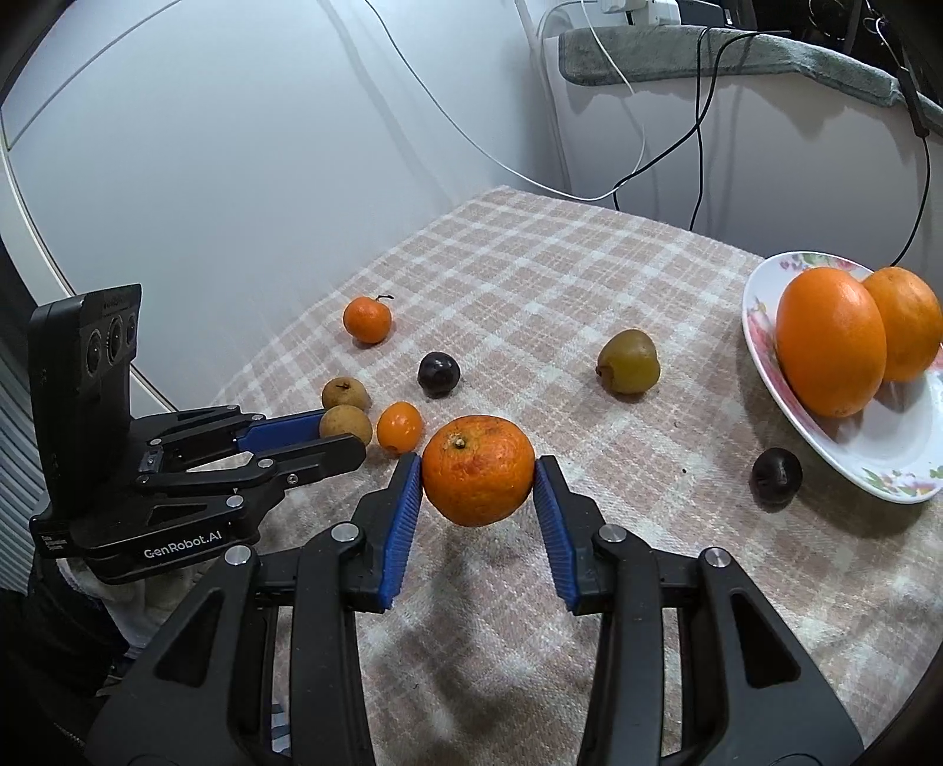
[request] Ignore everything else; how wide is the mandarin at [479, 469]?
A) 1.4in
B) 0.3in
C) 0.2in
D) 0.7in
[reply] A)
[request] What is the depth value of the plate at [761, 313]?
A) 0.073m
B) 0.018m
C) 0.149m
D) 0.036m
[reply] C)
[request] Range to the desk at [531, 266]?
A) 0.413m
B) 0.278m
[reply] B)
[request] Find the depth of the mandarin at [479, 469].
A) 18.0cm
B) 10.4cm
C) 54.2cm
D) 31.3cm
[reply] B)
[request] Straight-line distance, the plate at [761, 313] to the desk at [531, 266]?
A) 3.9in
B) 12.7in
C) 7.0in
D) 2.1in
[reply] C)
